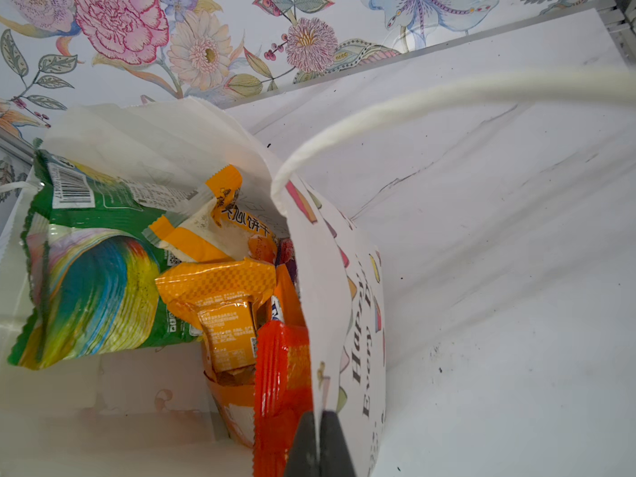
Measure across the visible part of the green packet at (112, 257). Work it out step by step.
Actual size: about 10.0 cm
Endpoints: (103, 352), (121, 179)
Size in the image = sqrt((121 - 103)^2 + (352 - 179)^2) = 174 px
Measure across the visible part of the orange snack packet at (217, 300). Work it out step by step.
Actual size: about 6.6 cm
Endpoints: (214, 263), (223, 371)
Size in the image = sqrt((223 - 214)^2 + (371 - 263)^2) = 108 px
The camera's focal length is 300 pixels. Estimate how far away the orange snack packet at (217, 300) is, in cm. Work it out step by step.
Distance = focal length * actual size / size in the image = 300 * 6.6 / 108 = 18.3 cm
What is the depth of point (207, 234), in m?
0.181
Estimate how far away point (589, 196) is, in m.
0.330
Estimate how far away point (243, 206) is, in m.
0.234
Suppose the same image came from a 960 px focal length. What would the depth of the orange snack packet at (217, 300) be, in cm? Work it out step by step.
Distance = focal length * actual size / size in the image = 960 * 6.6 / 108 = 58.7 cm
